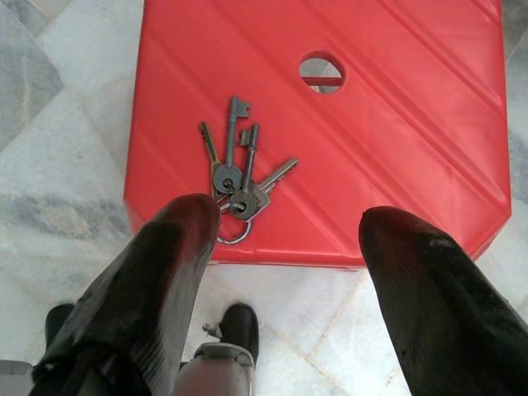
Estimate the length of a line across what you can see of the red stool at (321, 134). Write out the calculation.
Physical span ≈ 25.6 cm
Opposite edges: (130, 134), (506, 134)
Apparent span = 506 − 130 = 376 px
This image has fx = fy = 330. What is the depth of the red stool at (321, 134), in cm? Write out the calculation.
Distance from the camera = focal length × physical span ÷ apparent span = 330 × 25.6 ÷ 376 = 22.5 cm
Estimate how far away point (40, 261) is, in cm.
62.1
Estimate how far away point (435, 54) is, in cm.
23.1
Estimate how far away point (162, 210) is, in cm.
8.3
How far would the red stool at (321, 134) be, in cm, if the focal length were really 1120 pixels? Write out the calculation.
Distance from the camera = focal length × physical span ÷ apparent span = 1120 × 25.6 ÷ 376 = 76.3 cm
